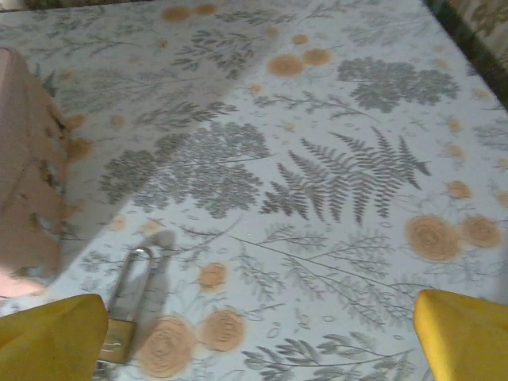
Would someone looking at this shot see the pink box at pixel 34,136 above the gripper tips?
Yes.
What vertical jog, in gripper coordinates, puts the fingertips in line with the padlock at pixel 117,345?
The up/down offset of the padlock at pixel 117,345 from the tool axis, in the tool frame, is 10.3 cm down.
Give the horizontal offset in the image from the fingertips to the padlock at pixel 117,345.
I'd say 9.1 cm left.
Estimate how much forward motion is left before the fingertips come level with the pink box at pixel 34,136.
It's 16.9 cm.
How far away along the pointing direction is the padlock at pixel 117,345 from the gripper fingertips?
About 6.9 cm along the axis.
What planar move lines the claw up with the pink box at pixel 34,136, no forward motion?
Move 17.5 cm left and 0.8 cm up to align with the pink box at pixel 34,136.
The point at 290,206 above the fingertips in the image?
Yes.
